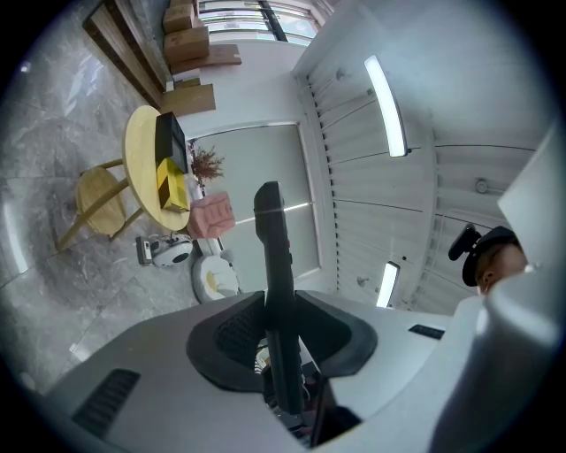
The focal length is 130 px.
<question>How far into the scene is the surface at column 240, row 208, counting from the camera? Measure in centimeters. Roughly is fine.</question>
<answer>About 232 cm.</answer>
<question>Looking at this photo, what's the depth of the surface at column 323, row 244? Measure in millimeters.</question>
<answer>About 2896 mm.</answer>
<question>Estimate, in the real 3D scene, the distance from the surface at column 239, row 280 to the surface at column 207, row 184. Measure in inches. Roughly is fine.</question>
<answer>About 79 in.</answer>
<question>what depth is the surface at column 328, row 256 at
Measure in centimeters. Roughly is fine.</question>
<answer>About 297 cm.</answer>
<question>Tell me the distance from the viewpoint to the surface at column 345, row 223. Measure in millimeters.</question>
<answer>About 2616 mm.</answer>
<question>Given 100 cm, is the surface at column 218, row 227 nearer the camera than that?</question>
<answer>No.</answer>
